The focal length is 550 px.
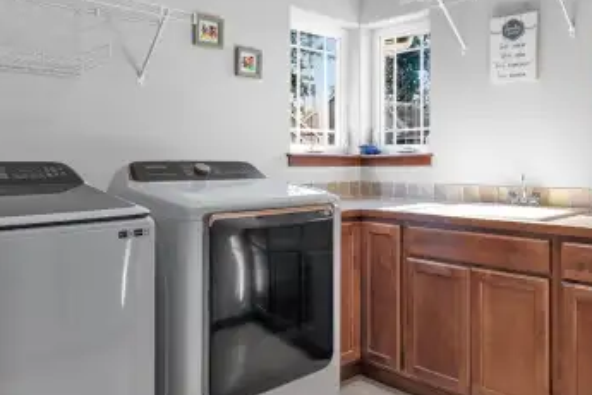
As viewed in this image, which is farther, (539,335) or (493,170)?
(493,170)

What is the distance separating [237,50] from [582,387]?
2.29 meters

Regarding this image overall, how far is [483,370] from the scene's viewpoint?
2.33 m

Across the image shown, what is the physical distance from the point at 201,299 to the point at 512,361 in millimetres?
1281

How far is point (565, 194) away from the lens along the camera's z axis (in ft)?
8.43

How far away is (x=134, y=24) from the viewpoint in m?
2.63

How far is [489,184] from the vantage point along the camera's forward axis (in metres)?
2.91

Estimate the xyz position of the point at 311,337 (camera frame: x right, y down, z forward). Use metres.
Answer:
(0.08, 0.57, 2.31)

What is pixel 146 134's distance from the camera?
8.87ft

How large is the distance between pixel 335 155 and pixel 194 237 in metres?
1.72

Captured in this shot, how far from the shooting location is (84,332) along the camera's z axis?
1707 millimetres

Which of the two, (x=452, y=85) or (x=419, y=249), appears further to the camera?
(x=452, y=85)

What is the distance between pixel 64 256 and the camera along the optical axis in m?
1.66

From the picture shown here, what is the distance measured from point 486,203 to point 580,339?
3.44 feet

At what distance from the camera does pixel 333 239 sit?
2.41 m

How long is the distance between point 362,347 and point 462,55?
1.72 meters

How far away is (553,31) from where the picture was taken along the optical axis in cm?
258

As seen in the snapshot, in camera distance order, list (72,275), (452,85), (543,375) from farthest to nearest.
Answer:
(452,85) → (543,375) → (72,275)

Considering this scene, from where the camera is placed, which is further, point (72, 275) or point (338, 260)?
point (338, 260)

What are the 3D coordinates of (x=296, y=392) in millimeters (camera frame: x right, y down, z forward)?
(14, 766, 2252)

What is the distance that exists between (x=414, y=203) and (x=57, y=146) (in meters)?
1.82

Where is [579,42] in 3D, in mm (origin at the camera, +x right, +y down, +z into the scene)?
(1388, -761, 2474)

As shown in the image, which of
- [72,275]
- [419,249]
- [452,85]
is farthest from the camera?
[452,85]
